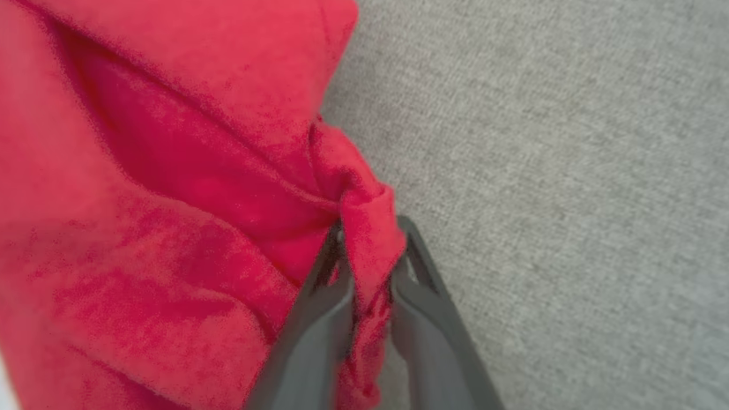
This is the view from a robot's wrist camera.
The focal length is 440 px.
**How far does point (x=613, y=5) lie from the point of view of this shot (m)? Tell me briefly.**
0.123 m or so.

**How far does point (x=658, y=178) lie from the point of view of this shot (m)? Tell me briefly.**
0.107 m or so.

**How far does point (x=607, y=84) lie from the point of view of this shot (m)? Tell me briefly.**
0.116 m or so.

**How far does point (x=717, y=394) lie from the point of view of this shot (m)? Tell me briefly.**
0.093 m or so.

